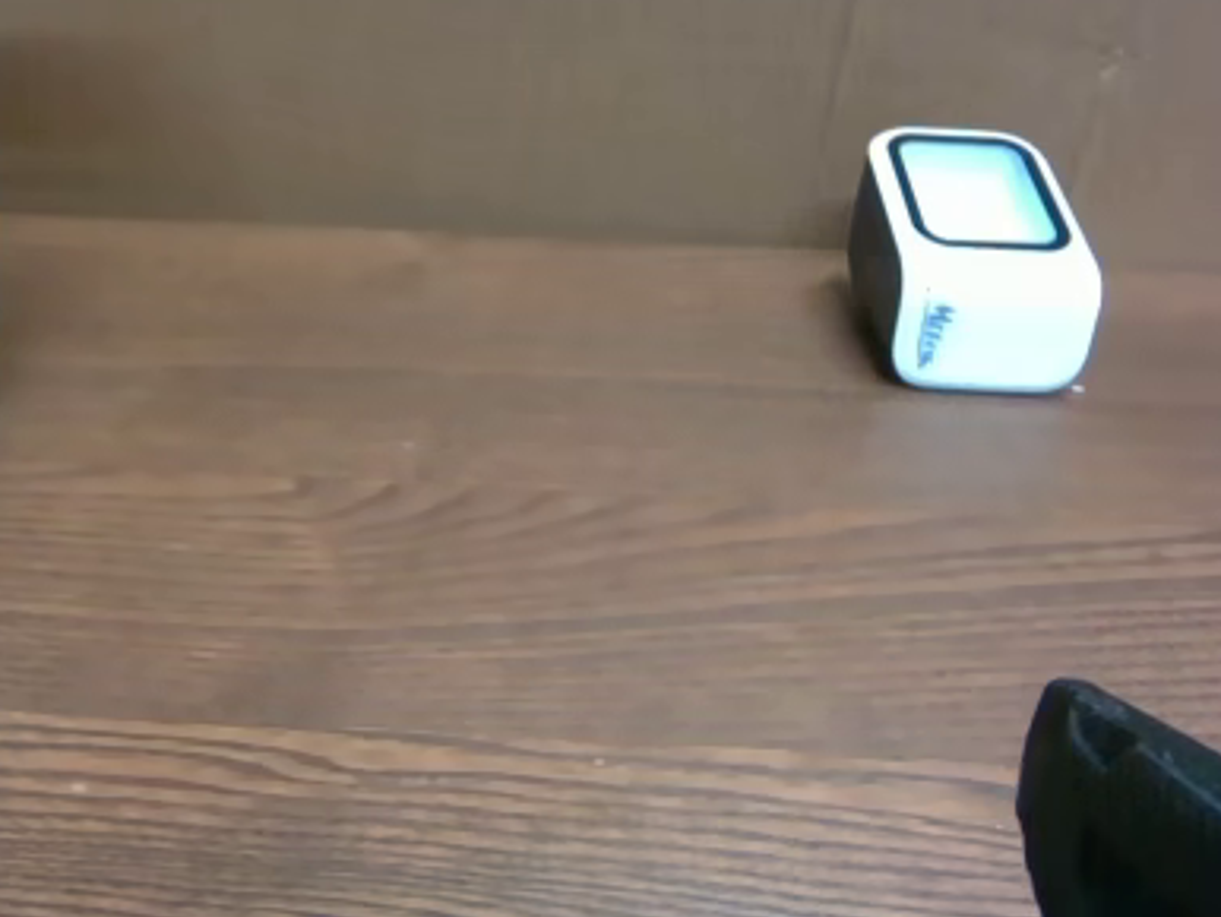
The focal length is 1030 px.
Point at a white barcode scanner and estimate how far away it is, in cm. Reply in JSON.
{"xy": [975, 260], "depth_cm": 45.3}
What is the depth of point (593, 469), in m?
0.413
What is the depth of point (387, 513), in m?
0.386
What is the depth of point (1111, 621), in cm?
34.5
